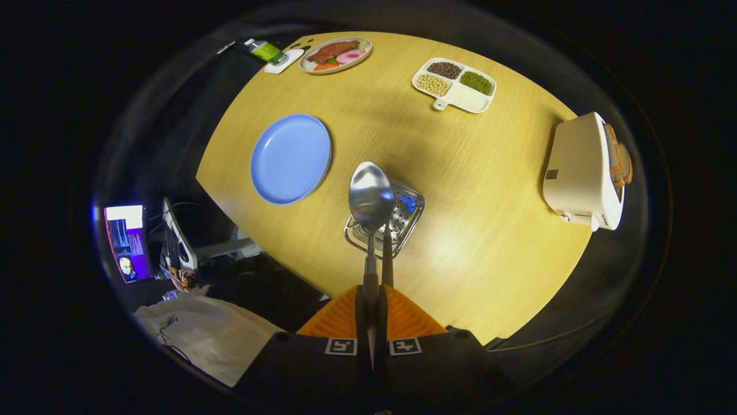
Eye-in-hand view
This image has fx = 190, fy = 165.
How far away does the holder located at (402, 215) sit from the point where this was shot?
Answer:
Roughly 218 millimetres.
From the camera's viewpoint, is the surface at (218, 222) closer in than the plate located at (291, 158)? Yes or no?
Answer:
No
Depth estimate for the surface at (259, 99), please.
Answer:
Around 367 millimetres.
Estimate the camera's range to the surface at (508, 222).
Answer:
Somewhere near 269 millimetres.
Find the depth of the surface at (489, 92).
Answer:
Estimated at 238 millimetres.
In this picture, how far from the camera is the surface at (304, 160)?
Answer:
Its depth is about 337 millimetres.
Can you measure the plate located at (291, 158) to the holder located at (402, 215)?
Answer:
About 272 millimetres.
